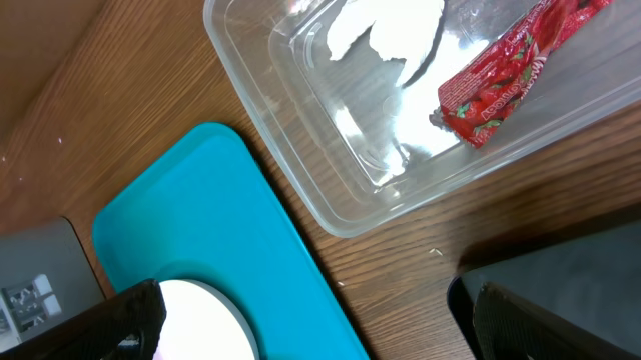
gripper to the red wrapper: go left or go right?
1) right 2) left

1

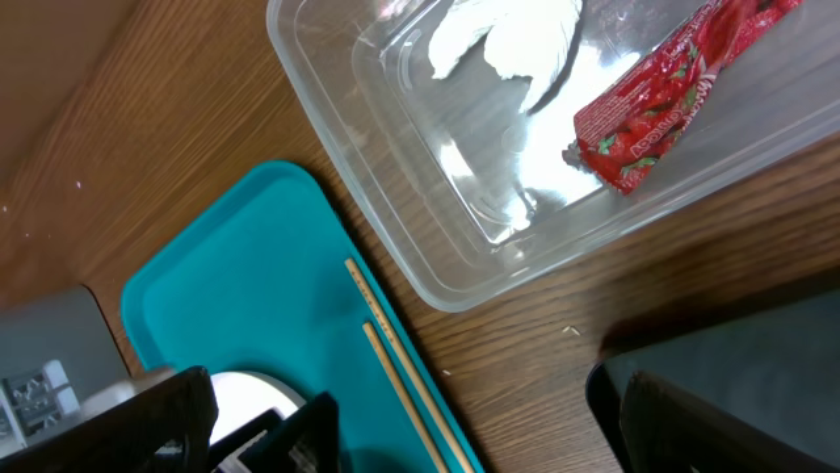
gripper to the wooden stick @ (374,306): go left or go right?
1) left 2) right

1

